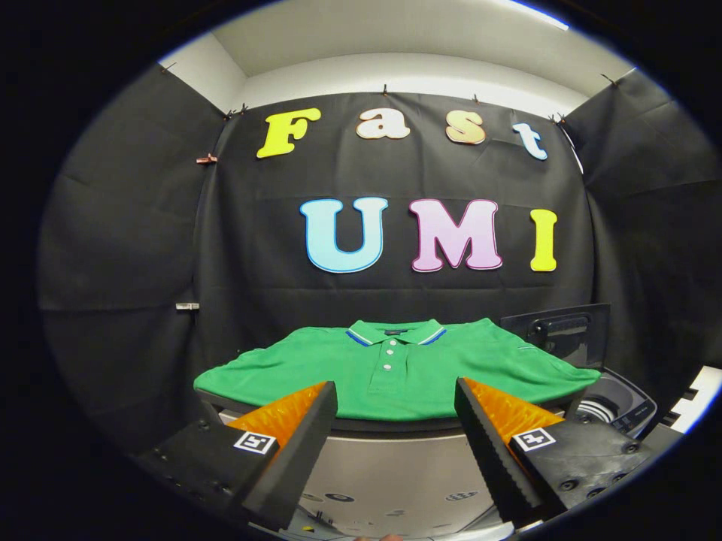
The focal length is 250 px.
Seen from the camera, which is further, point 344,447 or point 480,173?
point 480,173

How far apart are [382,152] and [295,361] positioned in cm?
96.9

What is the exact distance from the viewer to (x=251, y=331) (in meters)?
0.965

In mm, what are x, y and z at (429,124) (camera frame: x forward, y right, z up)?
(938, 288, 801)

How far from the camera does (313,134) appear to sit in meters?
0.937

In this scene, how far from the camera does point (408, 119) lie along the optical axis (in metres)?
0.942

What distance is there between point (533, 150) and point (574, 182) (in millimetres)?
314

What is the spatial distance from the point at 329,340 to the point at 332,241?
0.594m

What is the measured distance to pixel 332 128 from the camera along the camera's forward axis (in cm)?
93.8

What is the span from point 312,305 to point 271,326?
0.702 feet

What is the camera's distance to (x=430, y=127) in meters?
0.937

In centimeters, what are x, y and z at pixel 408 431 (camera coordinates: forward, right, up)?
(17.7, 3.7, -17.0)

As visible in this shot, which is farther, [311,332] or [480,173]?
[480,173]

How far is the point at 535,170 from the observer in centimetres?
90.8

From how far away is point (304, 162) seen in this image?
935mm

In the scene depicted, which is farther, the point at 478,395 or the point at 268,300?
the point at 268,300

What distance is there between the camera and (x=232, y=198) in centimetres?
93.5

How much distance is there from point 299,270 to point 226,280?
345 millimetres

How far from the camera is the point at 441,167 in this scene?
92.9 cm

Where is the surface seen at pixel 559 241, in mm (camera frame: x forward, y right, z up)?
(872, 913, 172)

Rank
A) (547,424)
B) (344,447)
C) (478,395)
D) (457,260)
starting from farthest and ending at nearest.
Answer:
(457,260) > (344,447) > (478,395) > (547,424)

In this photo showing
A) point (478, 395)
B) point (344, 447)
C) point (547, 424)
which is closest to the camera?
point (547, 424)

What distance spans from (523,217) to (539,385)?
3.241 feet
